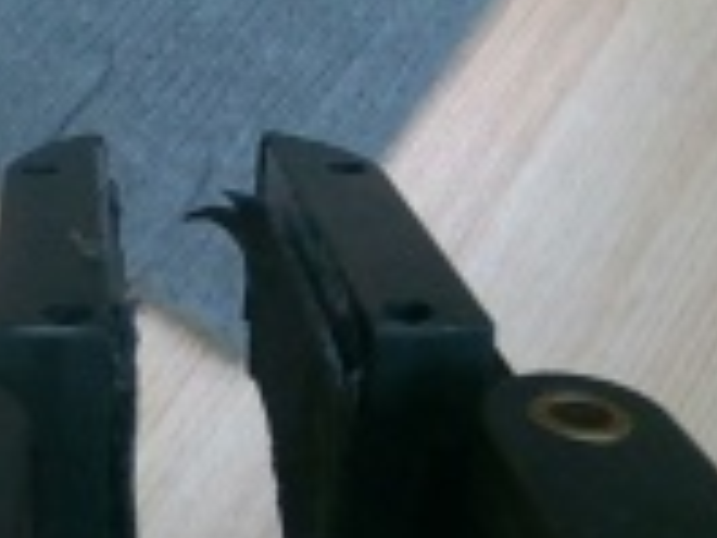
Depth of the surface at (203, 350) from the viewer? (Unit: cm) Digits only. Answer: 18.8
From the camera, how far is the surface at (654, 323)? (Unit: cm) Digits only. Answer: 22.1
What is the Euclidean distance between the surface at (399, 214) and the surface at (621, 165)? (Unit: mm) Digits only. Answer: 128
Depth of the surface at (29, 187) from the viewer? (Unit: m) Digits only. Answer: 0.102
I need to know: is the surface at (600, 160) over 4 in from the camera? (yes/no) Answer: yes
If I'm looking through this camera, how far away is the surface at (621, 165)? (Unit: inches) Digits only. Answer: 8.7
